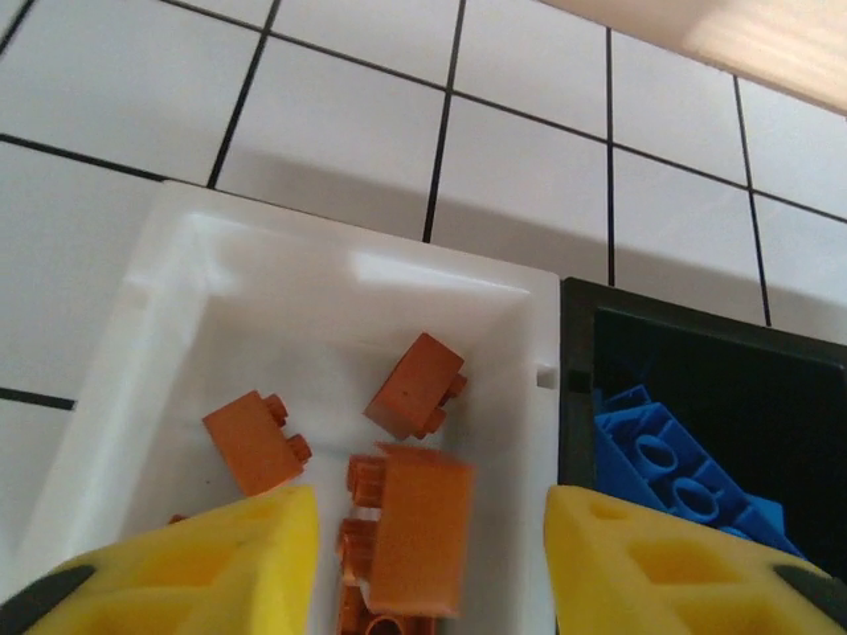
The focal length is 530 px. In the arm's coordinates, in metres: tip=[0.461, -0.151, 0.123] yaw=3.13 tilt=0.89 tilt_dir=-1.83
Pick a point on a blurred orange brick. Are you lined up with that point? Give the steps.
Blurred orange brick: pixel (421, 529)
Going straight down, the gripper lands at: (371, 519)
Offset right in the image ≈ 0.013 m
Offset up in the image ≈ -0.002 m
Image right, in the arm's axes = (cos(yaw), sin(yaw)) = (cos(3.13), sin(3.13)) = (-1.000, 0.012)
Image up, in the arm's axes = (-sin(yaw), cos(yaw)) = (-0.012, -1.000)
Move = offset right × image right + offset up × image up = 0.013 × (-1.000, 0.012) + (-0.002) × (-0.012, -1.000) = (-0.013, 0.002) m
New position = tip + move = (0.461, -0.151) + (-0.013, 0.002) = (0.448, -0.149) m
Distance to move = √((-0.013)² + 0.002²) = 0.013 m
Lined up (within 0.02 m)? 0.013 < 0.02, so yes
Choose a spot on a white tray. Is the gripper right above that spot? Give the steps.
White tray: pixel (159, 344)
Going straight down, the gripper lands at: (371, 519)
Offset right in the image ≈ -0.059 m
Offset up in the image ≈ 0.042 m
Image right, in the arm's axes = (cos(yaw), sin(yaw)) = (cos(3.13), sin(3.13)) = (-1.000, 0.012)
Image up, in the arm's axes = (-sin(yaw), cos(yaw)) = (-0.012, -1.000)
Move = offset right × image right + offset up × image up = -0.059 × (-1.000, 0.012) + 0.042 × (-0.012, -1.000) = (0.058, -0.043) m
New position = tip + move = (0.461, -0.151) + (0.058, -0.043) = (0.519, -0.194) m
Distance to move = √(0.058² + (-0.043)²) = 0.072 m
Lined up (within 0.02 m)? 0.072 ≥ 0.02, so no
